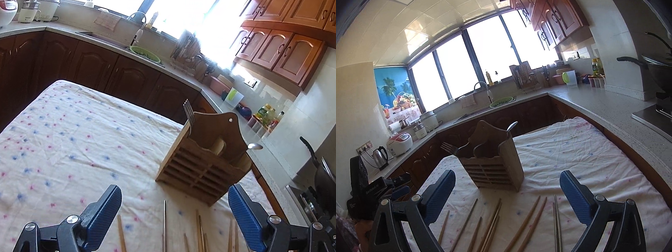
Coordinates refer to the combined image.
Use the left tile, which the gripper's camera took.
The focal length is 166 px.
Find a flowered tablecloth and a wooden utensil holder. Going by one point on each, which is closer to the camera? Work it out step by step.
Flowered tablecloth: at (55, 138), depth ≈ 25.9 cm
Wooden utensil holder: at (205, 165), depth ≈ 29.4 cm
Compare the depths: 25.9 < 29.4
Answer: flowered tablecloth
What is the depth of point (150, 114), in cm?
53.5
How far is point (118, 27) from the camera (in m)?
1.30
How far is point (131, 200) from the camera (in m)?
0.26
